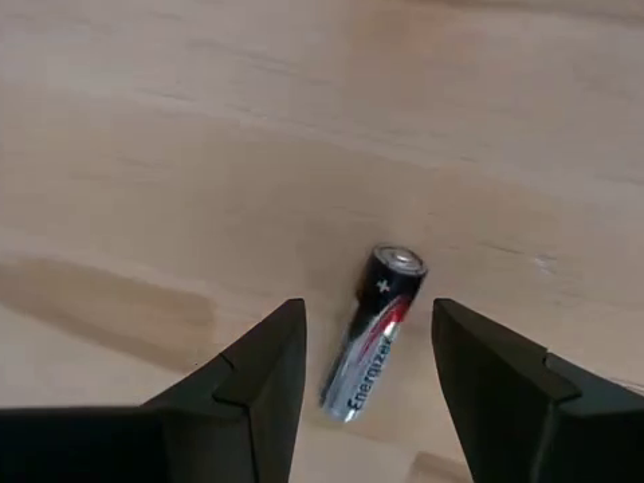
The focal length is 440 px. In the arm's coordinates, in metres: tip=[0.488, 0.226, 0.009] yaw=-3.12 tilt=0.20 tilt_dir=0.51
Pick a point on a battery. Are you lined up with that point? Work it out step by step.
Battery: pixel (396, 269)
Where the gripper would land: (379, 304)
Gap right in the image ~ 0.004 m
Gap up in the image ~ 0.010 m
Image right, in the arm's axes = (cos(yaw), sin(yaw)) = (cos(-3.12), sin(-3.12)) = (-1.000, -0.022)
Image up, in the arm's axes = (-sin(yaw), cos(yaw)) = (0.022, -1.000)
Move = gap right * image right + gap up * image up = 0.004 * (-1.000, -0.022) + 0.010 * (0.022, -1.000) = (-0.004, -0.010) m
New position = tip + move = (0.488, 0.226) + (-0.004, -0.010) = (0.484, 0.216) m
Distance to move = sqrt((-0.004)**2 + (-0.010)**2) = 0.011 m
Lined up (within 0.02 m)? 0.011 < 0.02, so yes
